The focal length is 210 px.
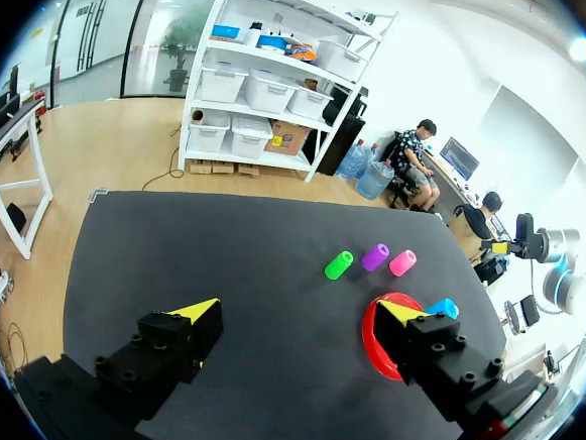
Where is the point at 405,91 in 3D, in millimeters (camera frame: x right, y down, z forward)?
(1235, -1436, 1791)

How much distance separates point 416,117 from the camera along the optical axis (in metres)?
2.06

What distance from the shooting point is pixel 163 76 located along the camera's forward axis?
1.92 m

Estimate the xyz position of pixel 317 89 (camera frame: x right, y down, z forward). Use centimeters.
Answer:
(18.8, -105.1, 146.9)

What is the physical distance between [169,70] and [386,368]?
3.24m

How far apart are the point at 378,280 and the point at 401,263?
7.0cm

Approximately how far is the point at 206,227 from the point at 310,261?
185 mm

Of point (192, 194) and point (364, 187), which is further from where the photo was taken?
point (364, 187)

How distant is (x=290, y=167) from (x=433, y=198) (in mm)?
1601

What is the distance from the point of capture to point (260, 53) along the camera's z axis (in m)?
0.94

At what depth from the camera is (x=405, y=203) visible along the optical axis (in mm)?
2158

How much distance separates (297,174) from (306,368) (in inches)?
70.83

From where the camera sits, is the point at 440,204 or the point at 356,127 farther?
the point at 440,204

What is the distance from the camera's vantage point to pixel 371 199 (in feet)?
6.92

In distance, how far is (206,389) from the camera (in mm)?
169

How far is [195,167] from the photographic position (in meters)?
1.42

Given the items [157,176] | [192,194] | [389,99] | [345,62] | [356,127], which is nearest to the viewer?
[192,194]

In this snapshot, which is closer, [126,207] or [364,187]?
[126,207]

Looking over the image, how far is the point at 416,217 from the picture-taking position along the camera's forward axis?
67.4 cm

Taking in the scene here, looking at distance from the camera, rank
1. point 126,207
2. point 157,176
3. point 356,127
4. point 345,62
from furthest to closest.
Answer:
1. point 356,127
2. point 157,176
3. point 345,62
4. point 126,207

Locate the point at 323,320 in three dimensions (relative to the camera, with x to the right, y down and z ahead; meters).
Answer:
(0.045, 0.151, 0.292)

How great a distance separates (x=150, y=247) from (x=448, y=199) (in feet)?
9.59

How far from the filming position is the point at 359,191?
2.13 m
